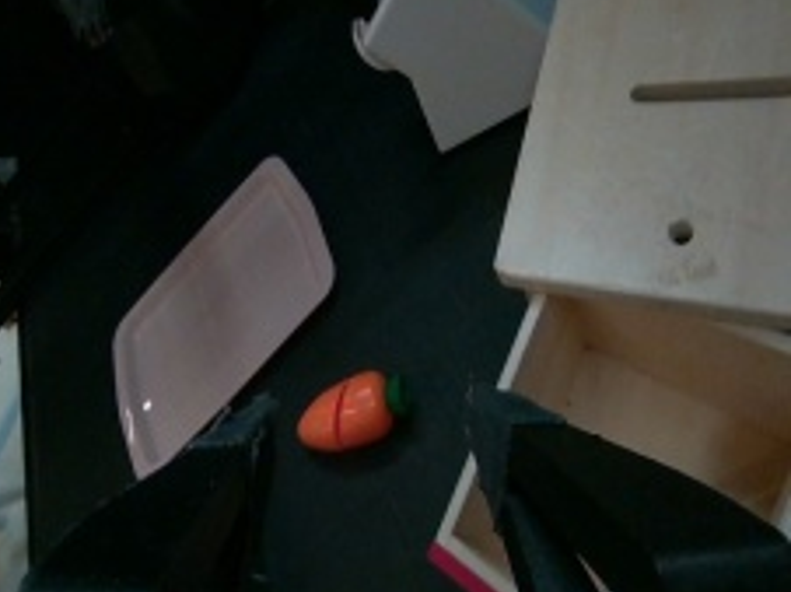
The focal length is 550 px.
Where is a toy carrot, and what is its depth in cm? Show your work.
Location: (351, 415)
Edges: (301, 440), (401, 390)
Span in the image = √((401 − 301)² + (440 − 390)²) = 112 px
True span ≈ 7.5 cm
Distance = focal length × true span / span in the image = 550 × 7.5 / 112 = 36.8 cm
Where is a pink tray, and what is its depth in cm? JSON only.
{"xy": [218, 313], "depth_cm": 48.9}
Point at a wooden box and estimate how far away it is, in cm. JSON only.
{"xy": [673, 148], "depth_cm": 22.8}
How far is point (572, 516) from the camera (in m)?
0.093
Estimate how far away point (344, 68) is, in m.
0.521
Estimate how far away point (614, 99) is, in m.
0.248
